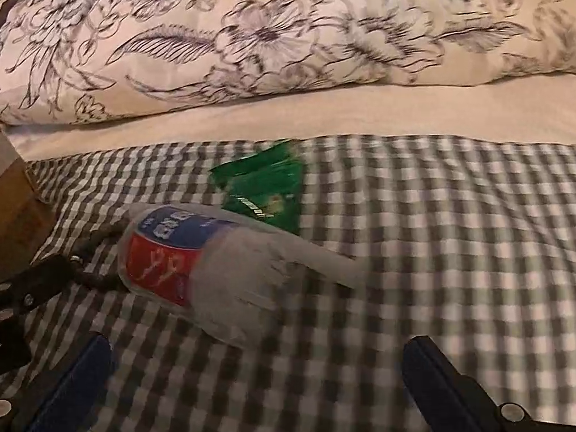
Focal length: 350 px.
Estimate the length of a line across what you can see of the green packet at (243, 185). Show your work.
Physical span ~ 6.5 cm
Edges: (211, 183), (302, 189)
Apparent span = sqrt((302 - 211)**2 + (189 - 183)**2) = 91 px
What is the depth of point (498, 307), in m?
0.16
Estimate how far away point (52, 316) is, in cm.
23.2
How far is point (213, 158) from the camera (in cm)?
30.6
